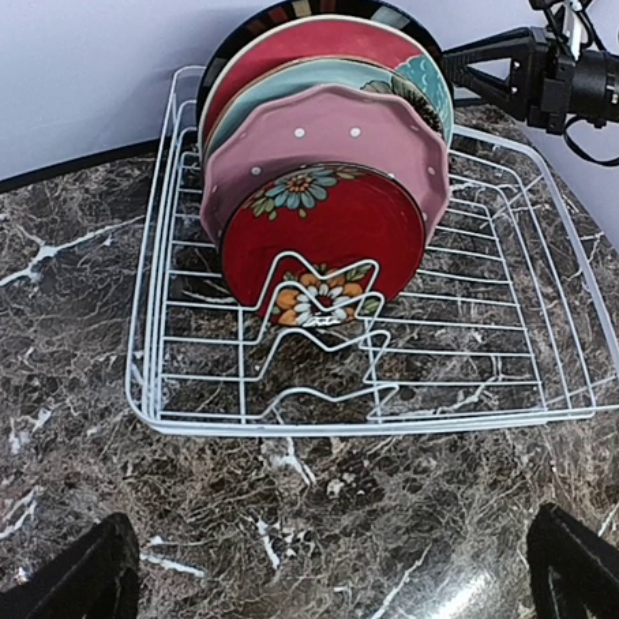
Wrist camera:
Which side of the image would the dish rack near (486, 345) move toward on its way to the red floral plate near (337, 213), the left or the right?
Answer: Left.
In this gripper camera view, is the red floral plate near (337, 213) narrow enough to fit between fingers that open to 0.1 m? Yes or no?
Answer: No.
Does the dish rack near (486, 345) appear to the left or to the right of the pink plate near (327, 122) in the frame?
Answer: Right.
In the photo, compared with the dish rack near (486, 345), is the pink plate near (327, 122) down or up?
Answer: Up.
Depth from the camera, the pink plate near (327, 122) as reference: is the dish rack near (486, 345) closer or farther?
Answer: Farther.
